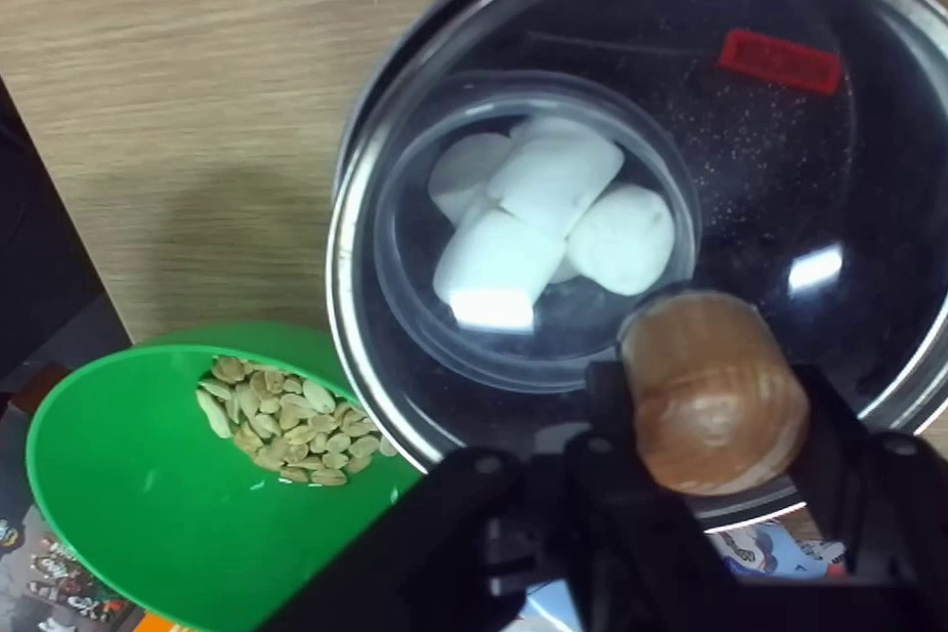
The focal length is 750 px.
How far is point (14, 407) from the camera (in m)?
0.54
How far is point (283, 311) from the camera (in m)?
0.31
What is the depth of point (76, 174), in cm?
27.8
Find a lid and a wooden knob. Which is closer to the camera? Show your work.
Lid: at (793, 98), depth ≈ 18.6 cm
Wooden knob: at (721, 413), depth ≈ 14.8 cm
Compare the depths: 14.8 < 18.6
Closer: wooden knob
